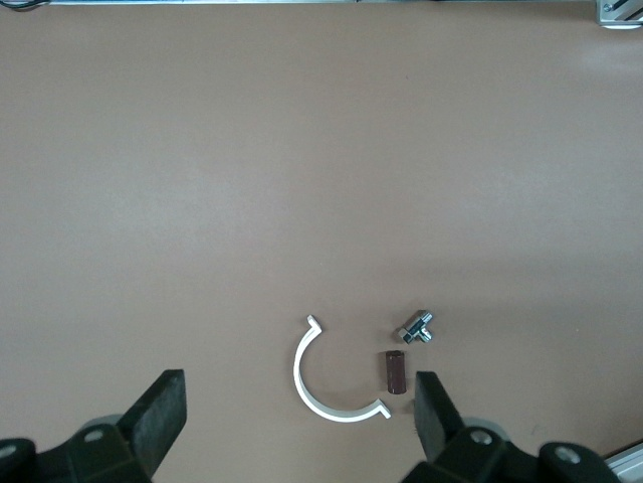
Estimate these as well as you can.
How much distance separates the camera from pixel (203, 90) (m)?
Maybe 0.601 m.
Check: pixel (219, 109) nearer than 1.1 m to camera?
Yep
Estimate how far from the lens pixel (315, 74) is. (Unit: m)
Somewhere near 0.603 m.
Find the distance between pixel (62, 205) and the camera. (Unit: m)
I'd estimate 0.604 m.
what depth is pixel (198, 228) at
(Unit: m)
Looks like 0.609 m.
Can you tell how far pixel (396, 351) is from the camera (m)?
0.618 m from the camera.
